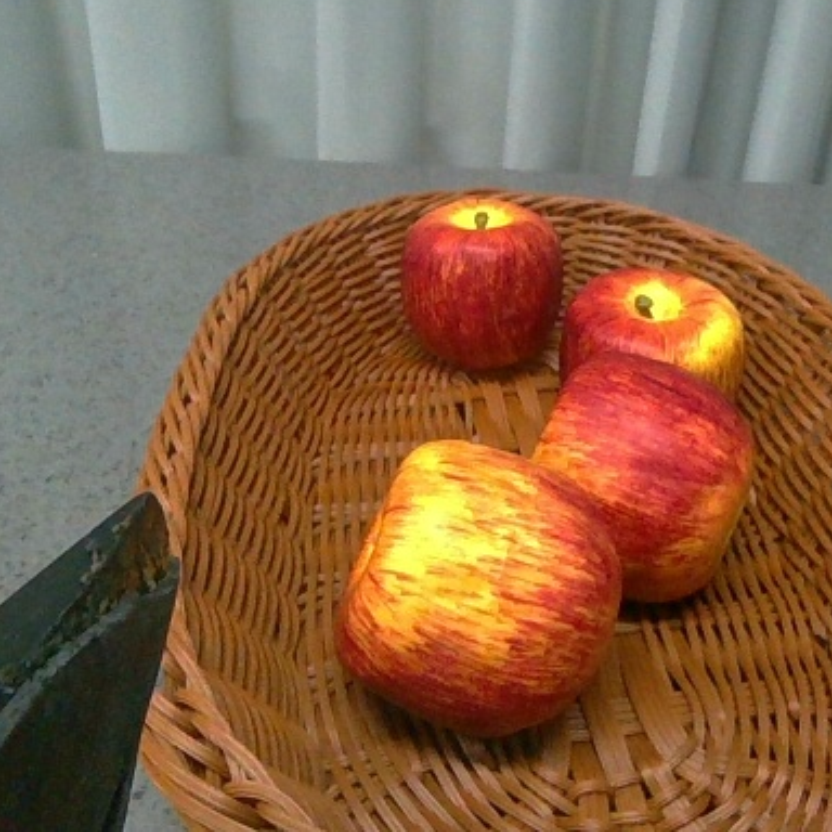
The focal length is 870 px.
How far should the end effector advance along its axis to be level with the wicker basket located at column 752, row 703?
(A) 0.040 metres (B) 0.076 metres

B

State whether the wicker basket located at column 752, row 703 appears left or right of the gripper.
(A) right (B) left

A

